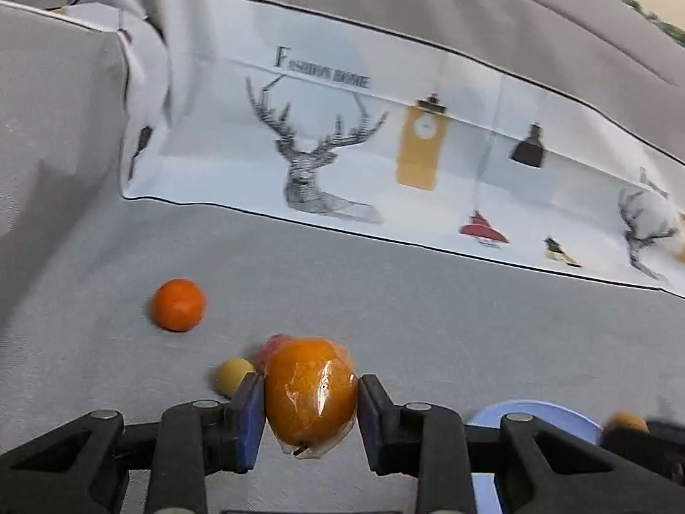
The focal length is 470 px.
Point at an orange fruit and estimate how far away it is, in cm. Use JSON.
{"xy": [309, 394], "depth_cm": 13.8}
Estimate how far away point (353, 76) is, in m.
0.569
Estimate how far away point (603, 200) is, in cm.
66.4
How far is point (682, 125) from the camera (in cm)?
63.2
